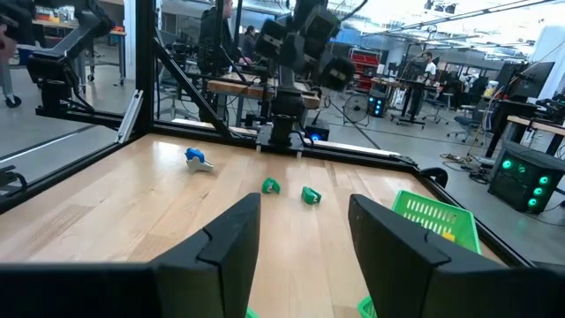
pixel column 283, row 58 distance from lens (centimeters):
52.1
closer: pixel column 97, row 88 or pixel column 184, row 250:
pixel column 184, row 250
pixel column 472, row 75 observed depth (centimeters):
474.6
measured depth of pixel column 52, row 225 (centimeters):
35.5
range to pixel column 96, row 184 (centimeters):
46.5
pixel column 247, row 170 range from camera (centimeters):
61.7
